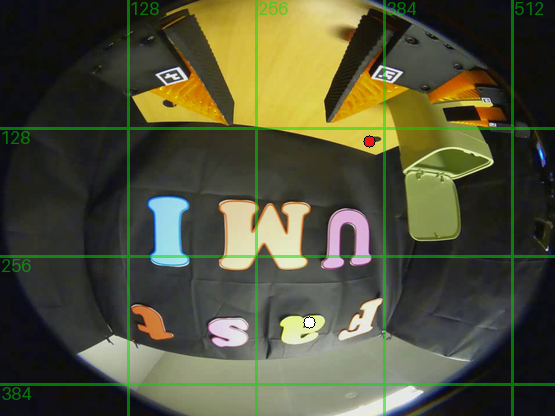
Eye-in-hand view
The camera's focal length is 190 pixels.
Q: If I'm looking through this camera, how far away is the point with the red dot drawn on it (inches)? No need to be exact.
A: 29
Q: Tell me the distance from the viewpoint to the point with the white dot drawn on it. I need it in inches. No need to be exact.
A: 31
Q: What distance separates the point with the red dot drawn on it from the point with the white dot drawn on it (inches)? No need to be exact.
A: 40
